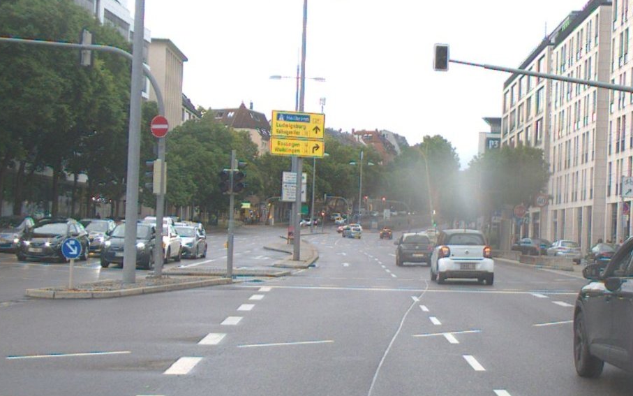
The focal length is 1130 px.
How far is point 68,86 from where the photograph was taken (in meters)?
62.0

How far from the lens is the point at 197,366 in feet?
41.6

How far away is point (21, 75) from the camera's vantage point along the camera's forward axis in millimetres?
50733

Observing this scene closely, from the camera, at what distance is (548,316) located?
20.0 metres

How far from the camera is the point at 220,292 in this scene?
25.3 metres

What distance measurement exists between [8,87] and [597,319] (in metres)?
43.0

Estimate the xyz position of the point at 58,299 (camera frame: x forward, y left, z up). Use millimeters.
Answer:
(23232, 5233, -1986)

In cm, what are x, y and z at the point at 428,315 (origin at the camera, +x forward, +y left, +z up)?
(2001, -201, -200)

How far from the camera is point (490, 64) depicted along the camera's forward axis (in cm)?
3205

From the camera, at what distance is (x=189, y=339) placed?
15.6 m

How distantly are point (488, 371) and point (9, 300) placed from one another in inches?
506

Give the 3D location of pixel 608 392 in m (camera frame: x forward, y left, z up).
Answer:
(11.17, -2.94, -1.86)

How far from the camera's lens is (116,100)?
62663 millimetres

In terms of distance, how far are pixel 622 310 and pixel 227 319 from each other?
927 cm

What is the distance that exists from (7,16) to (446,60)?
26.3 m

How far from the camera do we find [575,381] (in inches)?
456
